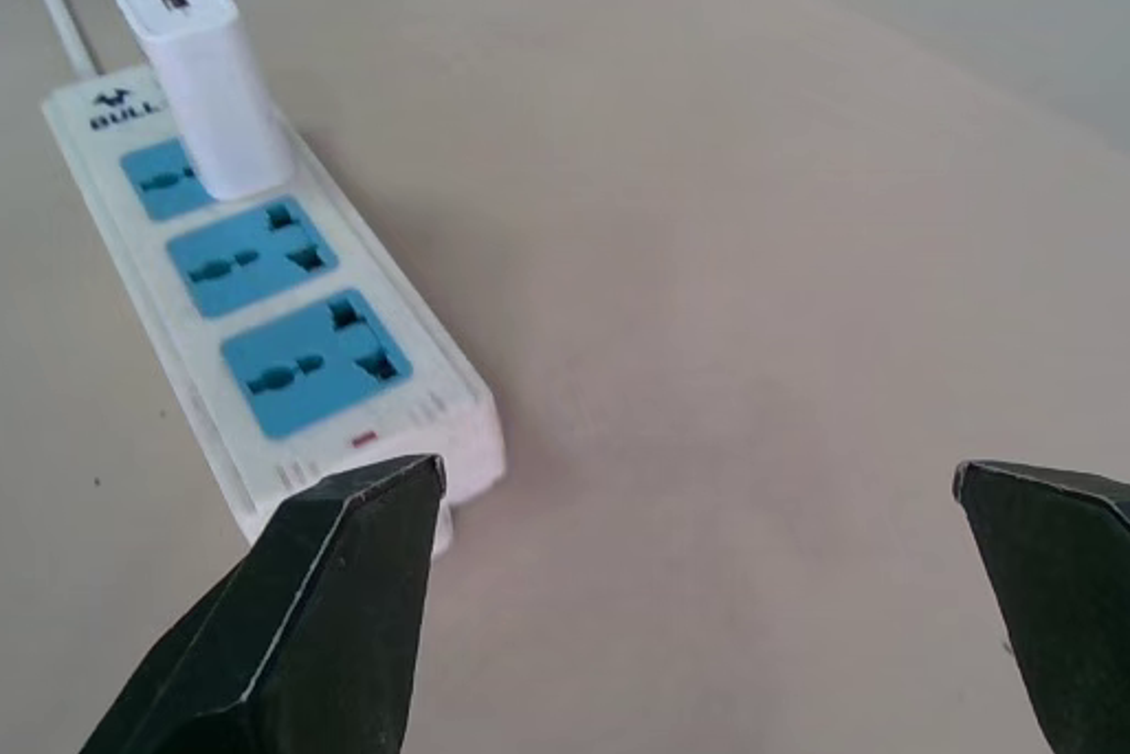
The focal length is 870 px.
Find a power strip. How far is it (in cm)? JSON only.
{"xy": [313, 368], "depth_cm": 19.9}
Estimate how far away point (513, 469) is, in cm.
21.9
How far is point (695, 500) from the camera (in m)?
0.21
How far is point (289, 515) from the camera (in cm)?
7.5
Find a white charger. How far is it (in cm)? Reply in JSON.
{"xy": [181, 9], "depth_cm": 20.1}
